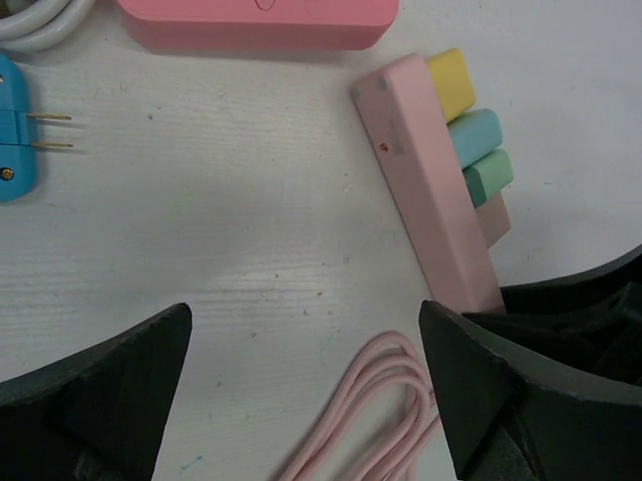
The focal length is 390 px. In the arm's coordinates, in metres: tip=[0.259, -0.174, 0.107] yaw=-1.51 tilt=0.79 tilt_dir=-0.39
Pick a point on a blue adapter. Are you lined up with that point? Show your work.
Blue adapter: at (18, 122)
Going straight down, the gripper lands at: (246, 261)
Offset right in the picture ≈ -0.103 m
Offset up in the picture ≈ 0.072 m
Picture right, in the arm's axes = (cos(yaw), sin(yaw)) = (cos(-1.51), sin(-1.51)) = (0.061, -0.998)
Picture up, in the arm's axes = (-sin(yaw), cos(yaw)) = (0.998, 0.061)
Move = offset right × picture right + offset up × picture up = -0.103 × (0.061, -0.998) + 0.072 × (0.998, 0.061) = (0.066, 0.107) m
New position = tip + move = (0.259, -0.174) + (0.066, 0.107) = (0.325, -0.067) m
Length of the move = √(0.066² + 0.107²) = 0.126 m
Lined up (within 0.02 m)? 0.126 ≥ 0.02, so no
